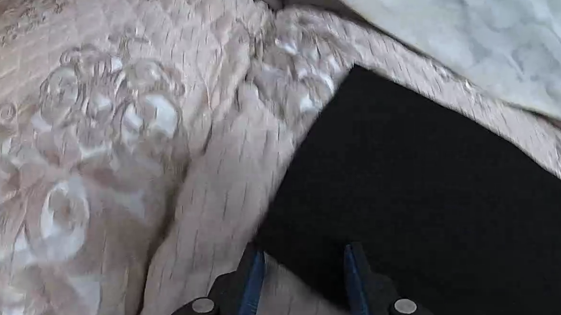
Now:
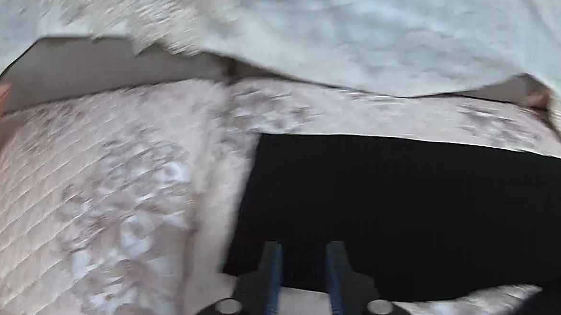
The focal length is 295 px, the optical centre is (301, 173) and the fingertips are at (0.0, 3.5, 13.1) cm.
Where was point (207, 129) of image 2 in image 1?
[226, 57]
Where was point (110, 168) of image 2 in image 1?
[61, 87]
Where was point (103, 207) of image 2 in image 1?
[28, 152]
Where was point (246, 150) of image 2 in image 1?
[280, 107]
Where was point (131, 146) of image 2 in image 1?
[102, 58]
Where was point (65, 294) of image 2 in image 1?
out of view
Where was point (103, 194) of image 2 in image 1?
[35, 130]
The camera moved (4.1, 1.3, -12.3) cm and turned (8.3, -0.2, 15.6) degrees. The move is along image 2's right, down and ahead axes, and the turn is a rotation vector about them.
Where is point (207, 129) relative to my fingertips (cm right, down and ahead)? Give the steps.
Same point in image 1: (226, 57)
Lens distortion: small
With the camera's turn undone = (226, 57) rotated by (-8.3, 0.2, -15.6) degrees = (208, 126)
Disparity in y = 126 - 129 = -3 px, too small to triangulate
Depth ≈ 33.3 cm
Right of the camera ≈ -11.2 cm
Down from the camera ≈ -5.2 cm
Offset = (right, down, depth) - fingertips = (-11.2, -5.2, 33.3) - (0.0, 3.5, 13.1) = (-11.2, -8.7, 20.2) cm
Between the fingers? no
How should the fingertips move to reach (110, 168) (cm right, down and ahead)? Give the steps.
Same point in image 1: (61, 87)
Lens distortion: too large to triangulate
Depth ≈ 26.4 cm
Right of the camera ≈ -20.2 cm
Down from the camera ≈ -0.5 cm
Offset = (right, down, depth) - fingertips = (-20.2, -0.5, 26.4) - (0.0, 3.5, 13.1) = (-20.2, -4.0, 13.3) cm
Between the fingers? no
